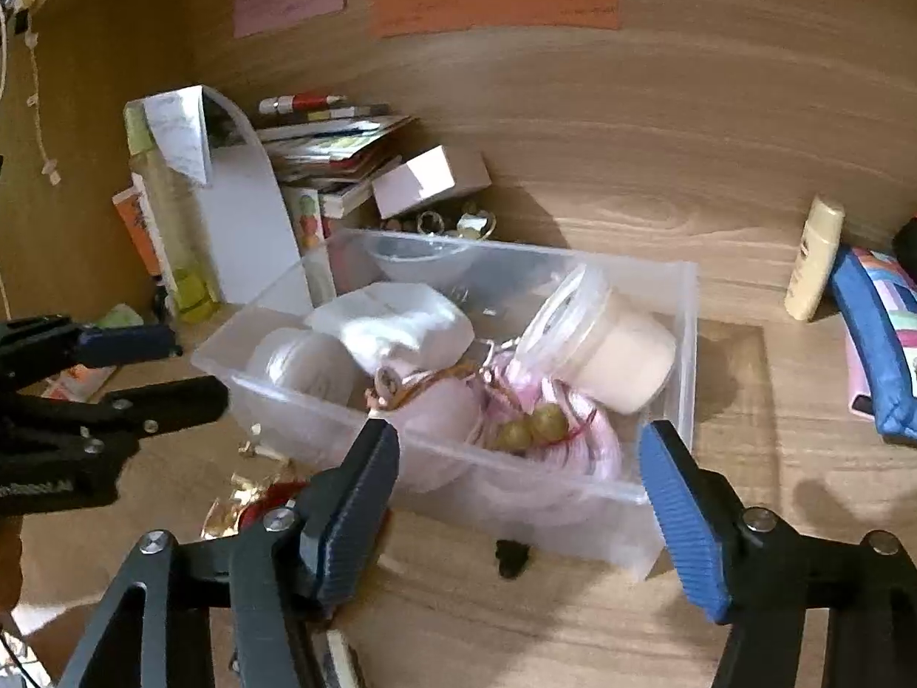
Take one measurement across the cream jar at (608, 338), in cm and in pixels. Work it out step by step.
True span: about 5.2 cm
Opposite edges: (569, 386), (635, 306)
Span in the image = sqrt((635 - 569)^2 + (386 - 306)^2) = 104 px
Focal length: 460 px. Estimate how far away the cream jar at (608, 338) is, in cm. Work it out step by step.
Depth = focal length * true span / span in the image = 460 * 5.2 / 104 = 23.0 cm
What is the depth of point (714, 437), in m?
0.247
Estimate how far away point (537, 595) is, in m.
0.180
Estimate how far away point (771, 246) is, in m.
0.348
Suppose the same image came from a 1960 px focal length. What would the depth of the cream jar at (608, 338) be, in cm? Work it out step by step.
Depth = focal length * true span / span in the image = 1960 * 5.2 / 104 = 98.0 cm
